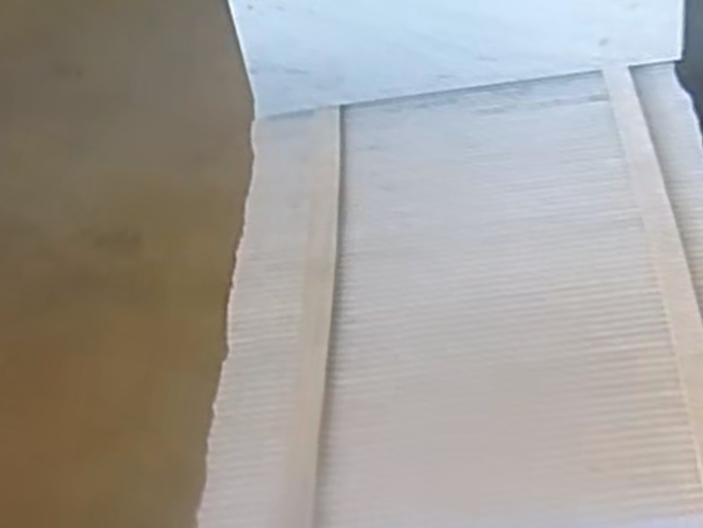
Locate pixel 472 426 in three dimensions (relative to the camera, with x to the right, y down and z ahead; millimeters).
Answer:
(132, 175, 987)

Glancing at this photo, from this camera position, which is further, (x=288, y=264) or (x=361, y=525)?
(x=288, y=264)

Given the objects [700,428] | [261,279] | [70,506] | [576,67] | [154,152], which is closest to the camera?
[700,428]

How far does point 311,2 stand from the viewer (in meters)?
1.232

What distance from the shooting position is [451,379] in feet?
3.322

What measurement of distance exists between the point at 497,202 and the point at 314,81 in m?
0.318

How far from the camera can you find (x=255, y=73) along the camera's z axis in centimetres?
129.2

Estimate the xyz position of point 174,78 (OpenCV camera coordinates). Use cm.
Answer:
(-44.8, -47.9, 252.0)

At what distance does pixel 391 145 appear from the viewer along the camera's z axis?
1234 mm

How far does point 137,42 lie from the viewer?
8.184ft

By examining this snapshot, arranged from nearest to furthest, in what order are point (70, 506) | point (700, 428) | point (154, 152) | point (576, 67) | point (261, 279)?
1. point (700, 428)
2. point (261, 279)
3. point (576, 67)
4. point (70, 506)
5. point (154, 152)

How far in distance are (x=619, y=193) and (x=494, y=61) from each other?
27.5 centimetres

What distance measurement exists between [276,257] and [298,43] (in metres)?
0.304

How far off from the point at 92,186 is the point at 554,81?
0.955m

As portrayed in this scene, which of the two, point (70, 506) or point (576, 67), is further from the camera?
point (70, 506)

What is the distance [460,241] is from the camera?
1.128 m

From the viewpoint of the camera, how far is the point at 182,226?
74.30 inches

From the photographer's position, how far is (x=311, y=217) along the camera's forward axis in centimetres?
117.9

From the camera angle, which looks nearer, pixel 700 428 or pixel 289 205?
pixel 700 428

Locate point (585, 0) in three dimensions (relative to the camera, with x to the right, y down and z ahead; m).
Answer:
(0.311, -0.346, 1.209)

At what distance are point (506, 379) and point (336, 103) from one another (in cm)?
49.4

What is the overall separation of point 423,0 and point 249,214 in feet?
1.182

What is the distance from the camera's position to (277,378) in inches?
40.80
